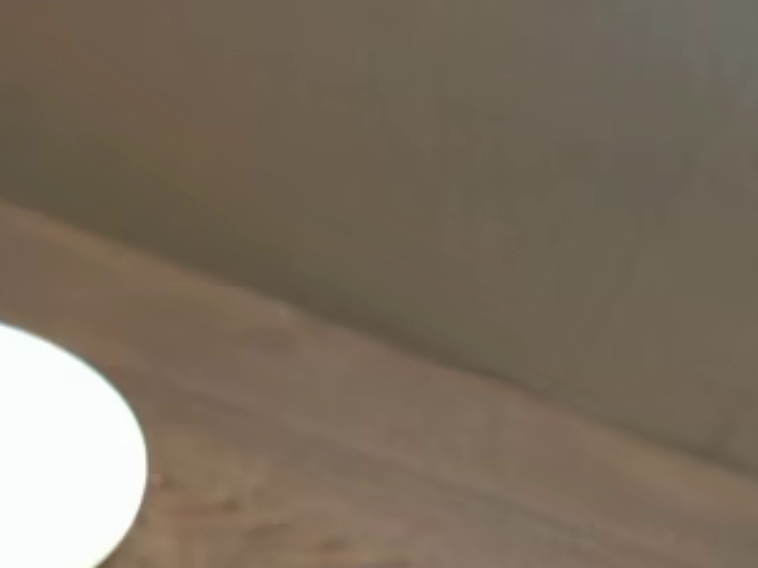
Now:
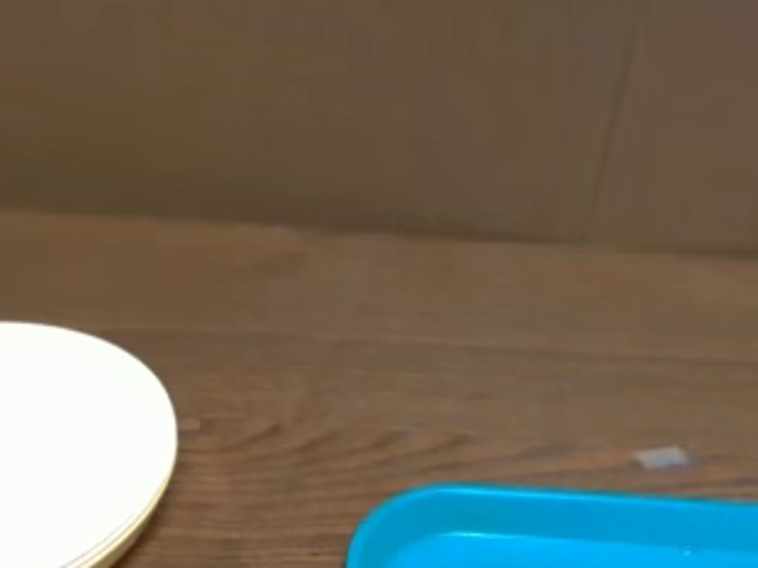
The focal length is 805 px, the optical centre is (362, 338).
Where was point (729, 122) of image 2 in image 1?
[710, 331]
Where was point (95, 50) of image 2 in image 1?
[157, 91]
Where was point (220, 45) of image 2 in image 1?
[276, 124]
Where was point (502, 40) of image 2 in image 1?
[531, 200]
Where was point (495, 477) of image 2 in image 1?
out of view
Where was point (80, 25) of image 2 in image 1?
[151, 65]
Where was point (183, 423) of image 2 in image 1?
[152, 476]
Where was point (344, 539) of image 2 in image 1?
out of view
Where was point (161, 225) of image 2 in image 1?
[167, 268]
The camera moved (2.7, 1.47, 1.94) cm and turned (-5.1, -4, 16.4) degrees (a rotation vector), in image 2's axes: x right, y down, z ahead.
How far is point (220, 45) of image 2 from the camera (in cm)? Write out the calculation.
Same point in image 1: (276, 124)
Lens distortion: small
Without the rotation = (276, 124) rotated by (5.1, 4, -16.4) degrees = (262, 74)
Shift in x = 262 - 220 = 42 px
Pixels from centre = 262 - 362 = -100 px
Depth = (focal length × move right - pixels from centre × move ahead) / shift = (805 × 2.7 - (-100) × 1.94) / 42 = (2173.5 - (-194)) / 42 = 2367.5 / 42 = 56.4 cm
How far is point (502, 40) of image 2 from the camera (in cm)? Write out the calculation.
Same point in image 1: (531, 200)
Lens distortion: small
Without the rotation = (531, 200) rotated by (5.1, 4, -16.4) degrees = (536, 71)
Shift in x = 536 - 502 = 34 px
Pixels from centre = 536 - 362 = 174 px
Depth = (focal length × move right - pixels from centre × move ahead) / shift = (805 × 2.7 - 174 × 1.94) / 34 = (2173.5 - 337.56) / 34 = 1835.94 / 34 = 54.0 cm
